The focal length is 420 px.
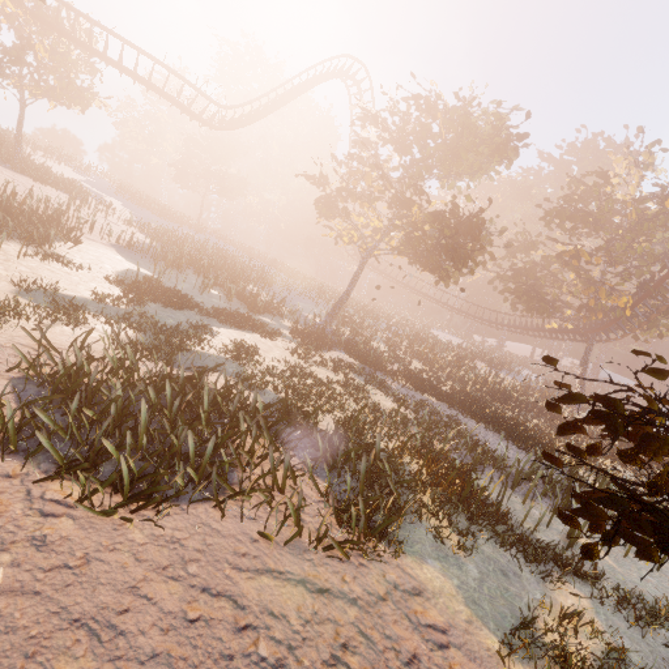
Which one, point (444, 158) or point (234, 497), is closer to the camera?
point (234, 497)

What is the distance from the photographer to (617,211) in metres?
40.1

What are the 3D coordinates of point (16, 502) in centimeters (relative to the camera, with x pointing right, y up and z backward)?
(-364, -192, -443)

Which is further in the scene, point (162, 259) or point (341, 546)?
point (162, 259)

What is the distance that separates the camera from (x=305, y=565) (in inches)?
218

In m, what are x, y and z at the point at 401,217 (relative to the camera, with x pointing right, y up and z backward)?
(3.53, 6.29, -23.24)

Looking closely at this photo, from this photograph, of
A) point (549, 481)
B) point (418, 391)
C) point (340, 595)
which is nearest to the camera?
point (340, 595)

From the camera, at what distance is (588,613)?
289 inches

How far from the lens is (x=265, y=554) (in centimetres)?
538

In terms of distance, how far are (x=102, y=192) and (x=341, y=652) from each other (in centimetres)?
4196

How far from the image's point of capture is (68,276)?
1451 cm

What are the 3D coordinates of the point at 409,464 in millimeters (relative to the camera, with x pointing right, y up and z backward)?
(1881, -3356, -10821)

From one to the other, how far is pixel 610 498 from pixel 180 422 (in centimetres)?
569

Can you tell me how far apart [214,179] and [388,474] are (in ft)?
155

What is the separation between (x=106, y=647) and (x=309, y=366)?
539 inches

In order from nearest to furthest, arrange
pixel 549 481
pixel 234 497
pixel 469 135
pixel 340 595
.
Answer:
pixel 340 595, pixel 234 497, pixel 549 481, pixel 469 135

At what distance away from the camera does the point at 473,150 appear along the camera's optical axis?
73.7 feet

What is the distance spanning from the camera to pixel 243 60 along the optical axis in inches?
2281

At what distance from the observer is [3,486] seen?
4.57 meters

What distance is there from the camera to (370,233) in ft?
100

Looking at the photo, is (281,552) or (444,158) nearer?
(281,552)

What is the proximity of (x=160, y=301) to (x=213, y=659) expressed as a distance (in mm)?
14309

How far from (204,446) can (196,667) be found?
4.15 meters
